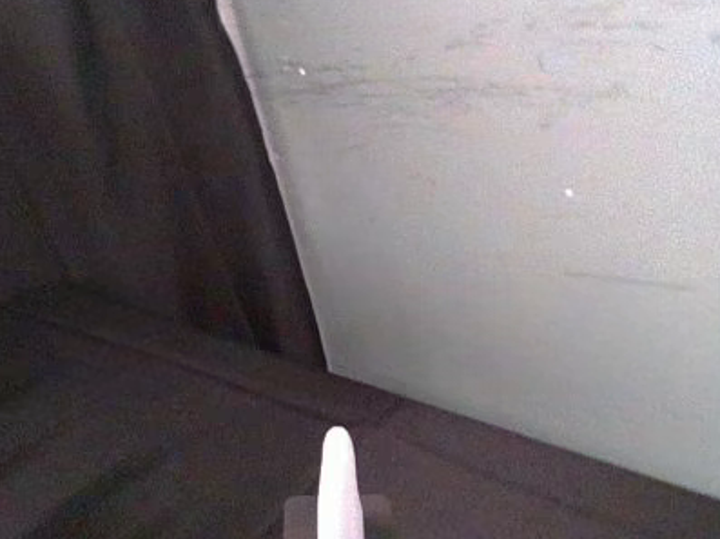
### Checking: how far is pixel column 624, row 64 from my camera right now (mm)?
Roughly 632mm.

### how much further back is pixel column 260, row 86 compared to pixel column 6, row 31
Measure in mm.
It's 135mm farther away.

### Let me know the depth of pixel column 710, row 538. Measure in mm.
Somewhere near 381mm.

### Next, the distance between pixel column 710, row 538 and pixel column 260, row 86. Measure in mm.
Roughly 730mm.

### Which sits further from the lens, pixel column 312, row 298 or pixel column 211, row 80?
It would be pixel column 312, row 298.

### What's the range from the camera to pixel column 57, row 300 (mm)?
About 854mm from the camera.

